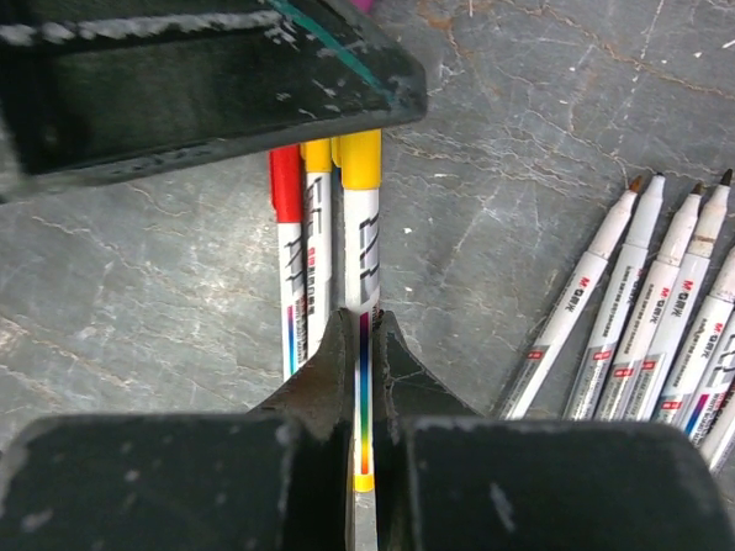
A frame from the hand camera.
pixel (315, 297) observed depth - 209 mm
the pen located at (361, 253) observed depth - 136 mm
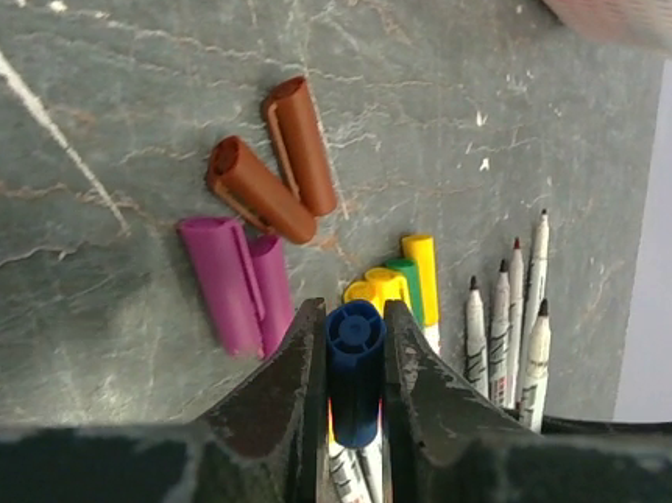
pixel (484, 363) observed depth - 316 mm
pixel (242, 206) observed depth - 165 mm
